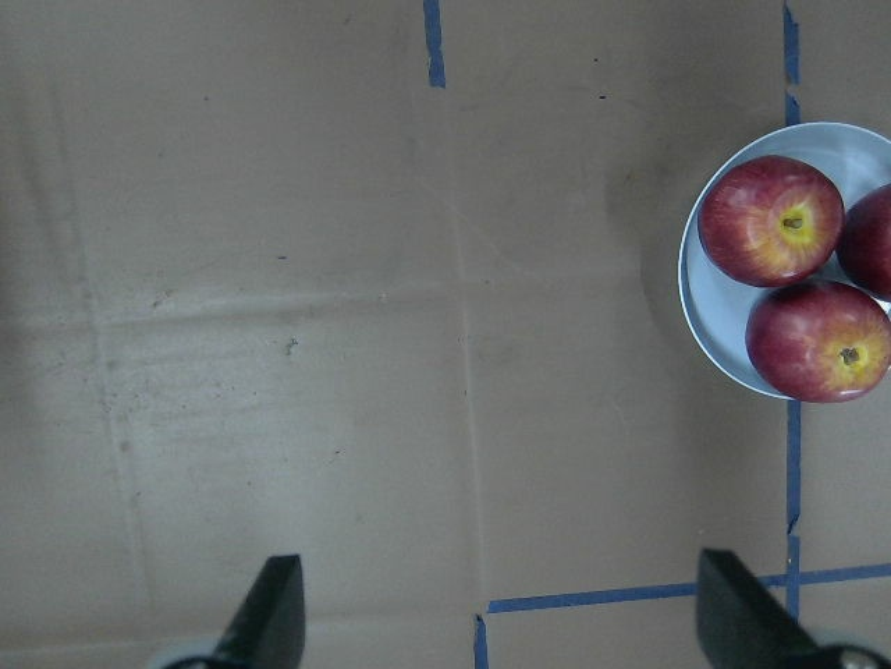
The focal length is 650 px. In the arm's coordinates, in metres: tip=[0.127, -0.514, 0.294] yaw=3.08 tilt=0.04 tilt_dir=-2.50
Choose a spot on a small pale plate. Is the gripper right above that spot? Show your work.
Small pale plate: at (849, 154)
Where the gripper would land: (458, 385)
Offset right in the picture ≈ 0.261 m
Offset up in the picture ≈ 0.151 m
Picture right, in the arm's axes = (cos(yaw), sin(yaw)) = (cos(3.08), sin(3.08)) = (-0.998, 0.062)
Picture up, in the arm's axes = (-sin(yaw), cos(yaw)) = (-0.062, -0.998)
Move = offset right × picture right + offset up × picture up = 0.261 × (-0.998, 0.062) + 0.151 × (-0.062, -0.998) = (-0.270, -0.135) m
Goal = tip + move = (0.127, -0.514) + (-0.270, -0.135) = (-0.143, -0.649) m
Distance to move = √((-0.270)² + (-0.135)²) = 0.302 m
Lined up (within 0.02 m)? 0.302 ≥ 0.02, so no
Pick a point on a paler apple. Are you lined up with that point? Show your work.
Paler apple: at (771, 216)
Where the gripper would land: (458, 385)
Offset right in the picture ≈ 0.178 m
Offset up in the picture ≈ 0.105 m
Picture right, in the arm's axes = (cos(yaw), sin(yaw)) = (cos(3.08), sin(3.08)) = (-0.998, 0.062)
Picture up, in the arm's axes = (-sin(yaw), cos(yaw)) = (-0.062, -0.998)
Move = offset right × picture right + offset up × picture up = 0.178 × (-0.998, 0.062) + 0.105 × (-0.062, -0.998) = (-0.184, -0.094) m
Goal = tip + move = (0.127, -0.514) + (-0.184, -0.094) = (-0.057, -0.608) m
Distance to move = √((-0.184)² + (-0.094)²) = 0.207 m
Lined up (within 0.02 m)? 0.207 ≥ 0.02, so no
